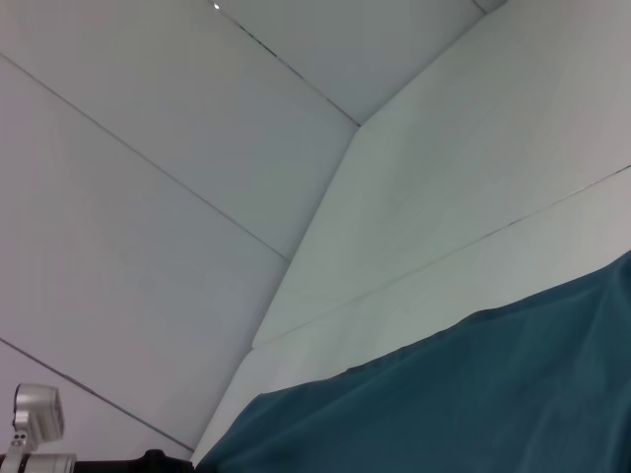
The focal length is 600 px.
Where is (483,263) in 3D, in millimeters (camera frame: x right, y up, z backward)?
(150, -23, -554)

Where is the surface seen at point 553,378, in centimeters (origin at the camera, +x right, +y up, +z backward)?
(14.9, -9.0, -38.7)

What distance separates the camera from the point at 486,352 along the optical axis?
46.1 cm

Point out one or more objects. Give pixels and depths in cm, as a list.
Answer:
- shirt (473, 393): 44.3 cm

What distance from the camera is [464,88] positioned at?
90.7 centimetres

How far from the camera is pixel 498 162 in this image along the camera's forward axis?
66.0cm

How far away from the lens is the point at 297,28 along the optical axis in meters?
1.165

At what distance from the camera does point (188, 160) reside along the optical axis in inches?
42.90

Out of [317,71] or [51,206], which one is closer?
[51,206]

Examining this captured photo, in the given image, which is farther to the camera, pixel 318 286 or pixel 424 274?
pixel 318 286

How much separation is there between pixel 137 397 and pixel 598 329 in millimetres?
749

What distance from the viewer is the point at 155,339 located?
0.978m

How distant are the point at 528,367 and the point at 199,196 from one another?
0.782 meters

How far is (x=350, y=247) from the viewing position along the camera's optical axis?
35.58 inches

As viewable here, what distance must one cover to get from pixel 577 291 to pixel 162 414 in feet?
2.374

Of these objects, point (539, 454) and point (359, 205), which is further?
point (359, 205)

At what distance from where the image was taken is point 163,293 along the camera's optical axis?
3.299 ft

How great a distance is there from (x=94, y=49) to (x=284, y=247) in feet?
1.587
